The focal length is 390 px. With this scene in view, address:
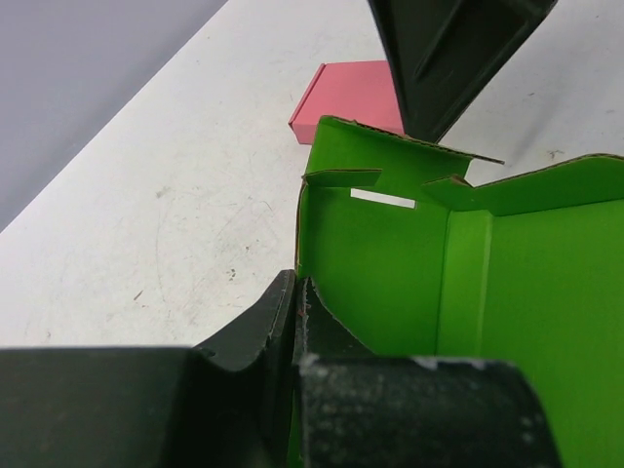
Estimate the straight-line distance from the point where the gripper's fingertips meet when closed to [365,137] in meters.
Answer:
0.062

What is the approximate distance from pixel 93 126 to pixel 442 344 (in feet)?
2.206

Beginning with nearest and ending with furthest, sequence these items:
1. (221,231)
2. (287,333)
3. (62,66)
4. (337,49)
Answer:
1. (287,333)
2. (221,231)
3. (337,49)
4. (62,66)

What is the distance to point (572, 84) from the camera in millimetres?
279

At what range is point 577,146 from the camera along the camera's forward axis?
254 mm

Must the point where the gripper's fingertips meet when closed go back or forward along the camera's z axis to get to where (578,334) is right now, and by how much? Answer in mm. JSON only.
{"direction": "back", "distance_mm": 36}

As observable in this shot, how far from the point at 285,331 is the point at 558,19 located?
1.208ft

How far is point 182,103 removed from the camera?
534mm

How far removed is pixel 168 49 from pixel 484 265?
2.214ft

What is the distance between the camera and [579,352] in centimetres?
11.2

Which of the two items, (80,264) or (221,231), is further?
(80,264)

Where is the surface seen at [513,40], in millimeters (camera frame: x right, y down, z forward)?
(69, -67, 128)

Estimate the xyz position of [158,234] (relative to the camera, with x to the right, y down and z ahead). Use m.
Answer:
(-0.163, -0.004, 0.410)

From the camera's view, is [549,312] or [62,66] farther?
[62,66]

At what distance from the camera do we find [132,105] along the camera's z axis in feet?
1.993

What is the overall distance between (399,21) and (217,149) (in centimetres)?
32.6

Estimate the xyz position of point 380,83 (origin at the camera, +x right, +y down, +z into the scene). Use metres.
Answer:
(0.062, -0.135, 0.333)

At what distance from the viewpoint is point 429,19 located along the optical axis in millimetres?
140

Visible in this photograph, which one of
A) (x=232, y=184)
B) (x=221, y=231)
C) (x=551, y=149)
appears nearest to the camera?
(x=551, y=149)

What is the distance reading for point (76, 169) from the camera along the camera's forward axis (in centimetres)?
58.1

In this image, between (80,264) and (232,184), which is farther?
(80,264)

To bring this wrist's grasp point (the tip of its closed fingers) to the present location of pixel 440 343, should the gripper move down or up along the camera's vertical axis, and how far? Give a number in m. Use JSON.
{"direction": "down", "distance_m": 0.028}

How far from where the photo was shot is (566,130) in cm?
26.3

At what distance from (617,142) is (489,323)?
0.617 feet

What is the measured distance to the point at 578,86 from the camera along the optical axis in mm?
276

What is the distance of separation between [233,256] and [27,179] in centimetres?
48.3

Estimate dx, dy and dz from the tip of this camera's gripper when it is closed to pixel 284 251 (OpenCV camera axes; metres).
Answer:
(-0.017, -0.006, 0.172)
